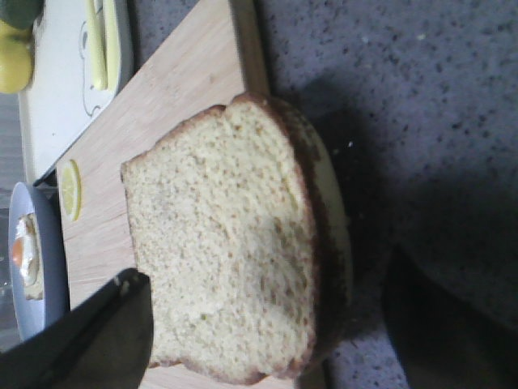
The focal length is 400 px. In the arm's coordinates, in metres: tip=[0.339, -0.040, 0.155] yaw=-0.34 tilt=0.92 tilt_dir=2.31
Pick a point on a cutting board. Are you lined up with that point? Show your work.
Cutting board: pixel (209, 61)
Where the gripper would land if it went straight down: (305, 285)
Gap right in the picture ≈ -0.075 m
Gap up in the picture ≈ 0.096 m
Picture right, in the arm's axes = (cos(yaw), sin(yaw)) = (cos(-0.34), sin(-0.34)) = (0.943, -0.333)
Picture up, in the arm's axes = (-sin(yaw), cos(yaw)) = (0.333, 0.943)
Move = gap right × picture right + gap up × picture up = -0.075 × (0.943, -0.333) + 0.096 × (0.333, 0.943) = (-0.039, 0.116) m
New position = tip + move = (0.339, -0.040) + (-0.039, 0.116) = (0.300, 0.076) m
Length of the move = √((-0.039)² + 0.116²) = 0.122 m
Lined up (within 0.02 m)? 0.122 ≥ 0.02, so no
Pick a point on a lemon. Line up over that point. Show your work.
Lemon: pixel (70, 180)
Where the gripper would land if it went straight down: (305, 285)
Gap right in the picture ≈ -0.310 m
Gap up in the picture ≈ 0.048 m
Picture right, in the arm's axes = (cos(yaw), sin(yaw)) = (cos(-0.34), sin(-0.34)) = (0.943, -0.333)
Picture up, in the arm's axes = (-sin(yaw), cos(yaw)) = (0.333, 0.943)
Move = gap right × picture right + gap up × picture up = -0.310 × (0.943, -0.333) + 0.048 × (0.333, 0.943) = (-0.276, 0.148) m
New position = tip + move = (0.339, -0.040) + (-0.276, 0.148) = (0.063, 0.108) m
Length of the move = √((-0.276)² + 0.148²) = 0.313 m
Lined up to begin with (within 0.02 m)? 0.313 ≥ 0.02, so no
